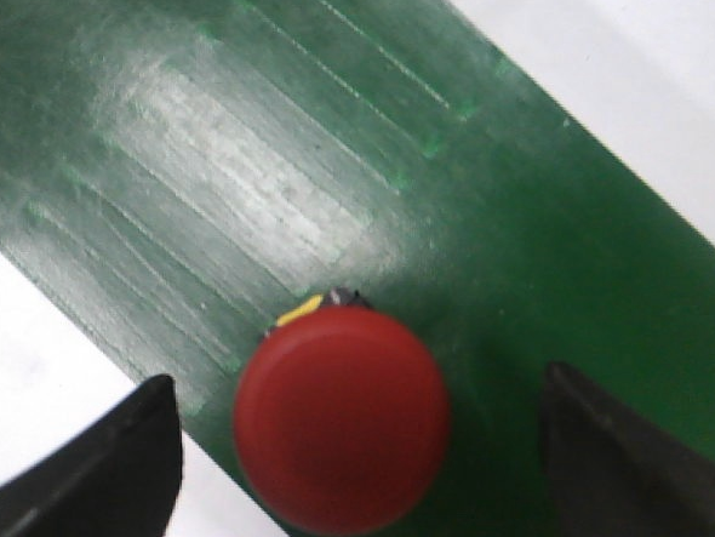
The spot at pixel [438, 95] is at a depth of 18.1 cm.
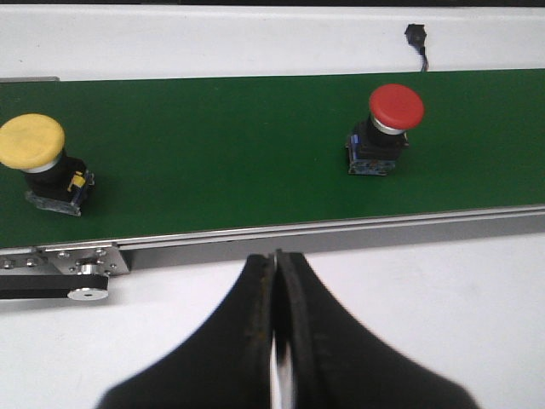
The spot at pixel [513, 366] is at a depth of 34.8 cm.
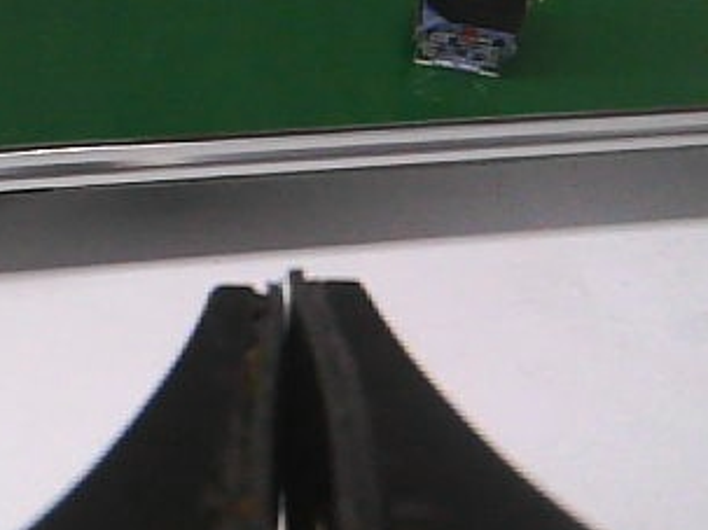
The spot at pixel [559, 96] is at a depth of 40.5 cm.
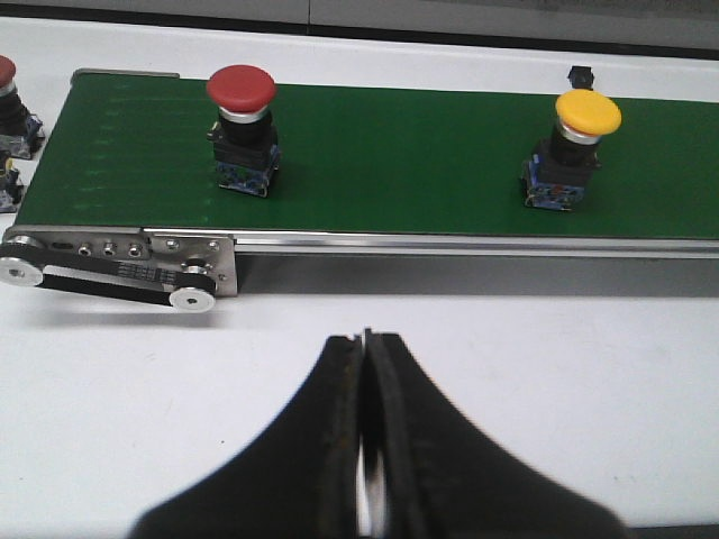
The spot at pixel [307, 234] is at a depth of 34.6 cm.
